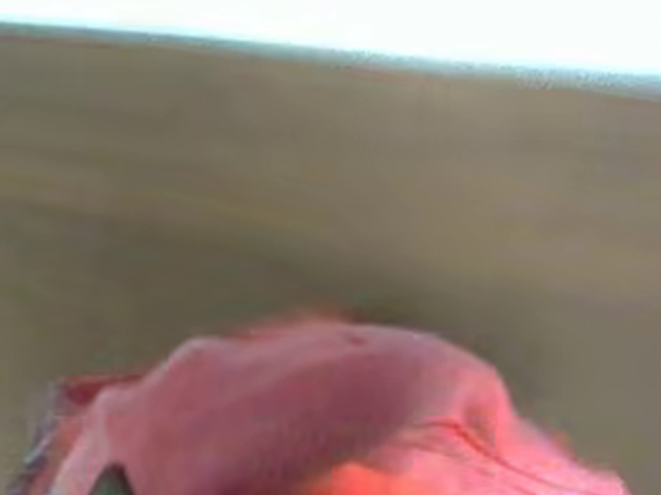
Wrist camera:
Operator: I'd like the distance from the camera to the spot at (70, 192).
A. 57 centimetres
B. 31 centimetres
C. 103 centimetres
Robot: A
Operator: Based on this photo, what's the distance between the spot at (80, 243) and the spot at (159, 335)?
A. 9 centimetres
B. 5 centimetres
Robot: A
Operator: How far is the spot at (159, 335) from where the picture was taken?
A. 135 centimetres
B. 52 centimetres
C. 83 centimetres
Robot: B
